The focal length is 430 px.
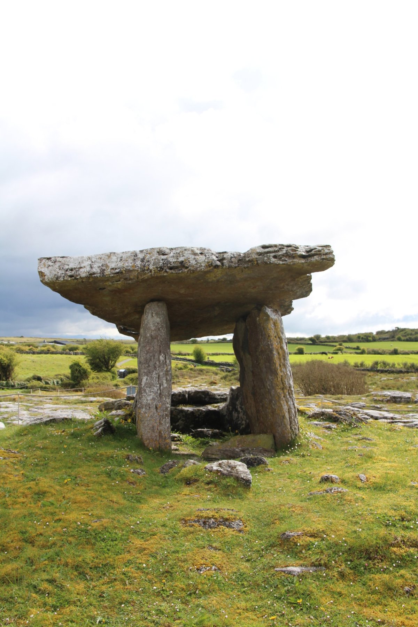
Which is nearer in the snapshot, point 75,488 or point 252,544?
point 252,544

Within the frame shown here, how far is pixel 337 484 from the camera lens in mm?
7984

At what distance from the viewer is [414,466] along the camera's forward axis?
8.99 metres

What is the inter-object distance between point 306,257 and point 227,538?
7063 mm

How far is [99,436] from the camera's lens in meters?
11.2

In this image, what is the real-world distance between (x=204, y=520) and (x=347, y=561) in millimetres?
2248

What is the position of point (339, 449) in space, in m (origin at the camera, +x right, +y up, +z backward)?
(3.51, -3.67, -11.57)

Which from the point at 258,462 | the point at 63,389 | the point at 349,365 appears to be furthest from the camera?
the point at 349,365

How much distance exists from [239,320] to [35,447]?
735 cm

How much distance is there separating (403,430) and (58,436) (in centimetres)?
1129

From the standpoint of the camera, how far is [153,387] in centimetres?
1134

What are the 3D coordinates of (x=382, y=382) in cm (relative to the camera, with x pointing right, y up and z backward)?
(1266, -508, -3142)

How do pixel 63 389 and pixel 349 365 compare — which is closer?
pixel 63 389

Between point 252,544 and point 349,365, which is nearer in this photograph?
point 252,544

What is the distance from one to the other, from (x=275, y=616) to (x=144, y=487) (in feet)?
14.1

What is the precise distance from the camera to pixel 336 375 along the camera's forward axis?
27.8 m

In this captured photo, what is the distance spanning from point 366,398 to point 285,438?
561 inches

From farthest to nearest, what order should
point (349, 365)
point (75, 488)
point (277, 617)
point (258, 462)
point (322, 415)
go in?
point (349, 365)
point (322, 415)
point (258, 462)
point (75, 488)
point (277, 617)

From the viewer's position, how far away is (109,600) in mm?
5031

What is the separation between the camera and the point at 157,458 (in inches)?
408

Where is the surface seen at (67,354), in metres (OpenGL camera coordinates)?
(-20.81, -5.95, -63.03)

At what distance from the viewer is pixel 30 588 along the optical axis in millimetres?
5219

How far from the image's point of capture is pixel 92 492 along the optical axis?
7.77 m
